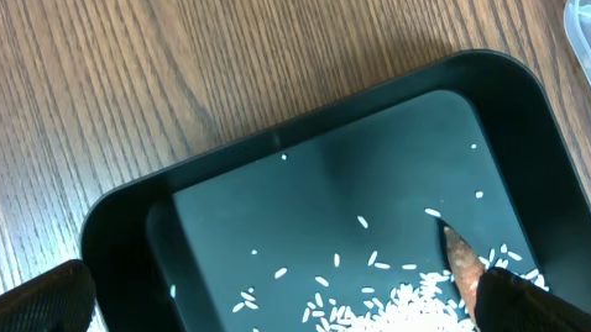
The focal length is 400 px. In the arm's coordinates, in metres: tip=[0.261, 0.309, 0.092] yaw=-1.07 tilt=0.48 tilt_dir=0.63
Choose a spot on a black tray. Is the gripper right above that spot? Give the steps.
Black tray: pixel (487, 95)
Where the gripper would land: (297, 216)
Error right in the picture ≈ 0.081 m
Error up in the picture ≈ 0.056 m
Picture right, in the arm's axes = (cos(yaw), sin(yaw)) = (cos(-1.07), sin(-1.07)) = (0.480, -0.877)
Picture up, in the arm's axes = (-sin(yaw), cos(yaw)) = (0.877, 0.480)
Move = error right × picture right + error up × picture up = 0.081 × (0.480, -0.877) + 0.056 × (0.877, 0.480) = (0.088, -0.044) m
New position = tip + move = (0.261, 0.309) + (0.088, -0.044) = (0.349, 0.265) m
Distance to move = √(0.088² + (-0.044)²) = 0.098 m
Lined up (within 0.02 m)? 0.098 ≥ 0.02, so no
